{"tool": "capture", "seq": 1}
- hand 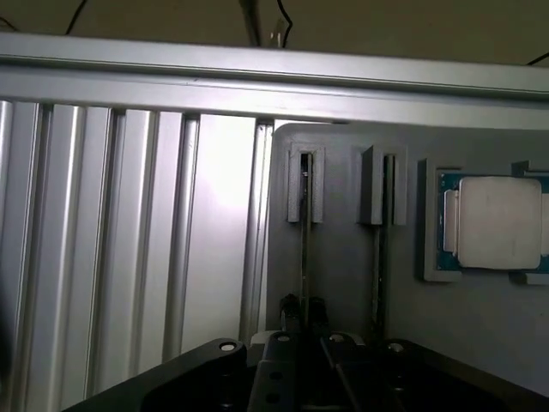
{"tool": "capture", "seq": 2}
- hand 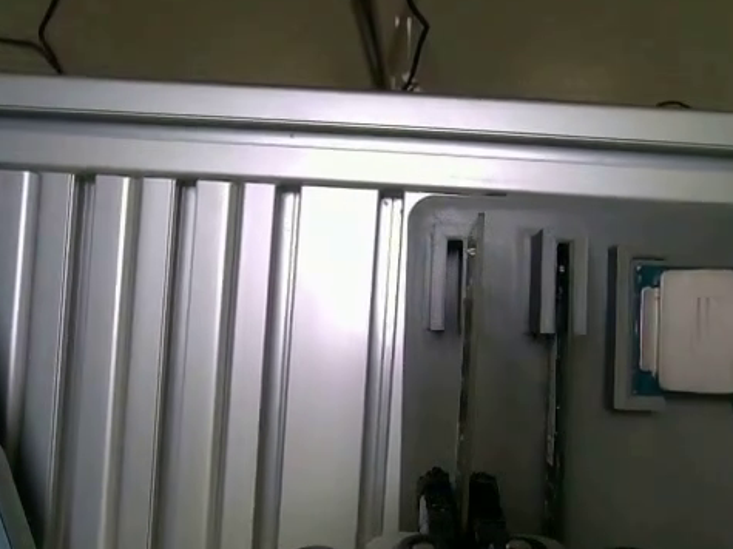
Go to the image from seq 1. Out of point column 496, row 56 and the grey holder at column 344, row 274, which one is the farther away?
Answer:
point column 496, row 56
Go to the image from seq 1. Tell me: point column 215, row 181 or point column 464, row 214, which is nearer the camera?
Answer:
point column 464, row 214
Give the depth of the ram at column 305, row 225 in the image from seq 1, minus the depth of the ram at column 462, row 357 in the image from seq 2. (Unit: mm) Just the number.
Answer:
-54
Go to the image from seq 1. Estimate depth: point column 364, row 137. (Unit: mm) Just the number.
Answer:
165
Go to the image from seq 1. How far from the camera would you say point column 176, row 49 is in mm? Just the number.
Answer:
179
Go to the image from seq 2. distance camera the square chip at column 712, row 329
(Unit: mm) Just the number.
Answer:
193
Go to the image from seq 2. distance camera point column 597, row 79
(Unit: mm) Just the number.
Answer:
1121
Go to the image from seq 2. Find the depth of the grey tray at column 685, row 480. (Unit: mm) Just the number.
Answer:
201
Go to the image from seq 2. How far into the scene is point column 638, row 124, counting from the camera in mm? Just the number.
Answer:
224
